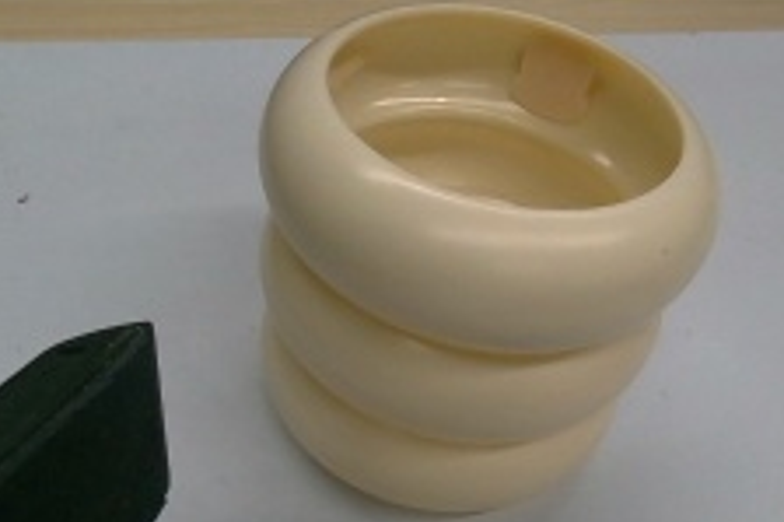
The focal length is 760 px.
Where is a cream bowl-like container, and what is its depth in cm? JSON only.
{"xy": [488, 159], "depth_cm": 21.6}
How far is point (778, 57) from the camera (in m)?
0.404
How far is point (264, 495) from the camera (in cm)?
20.9
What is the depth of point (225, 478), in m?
0.211
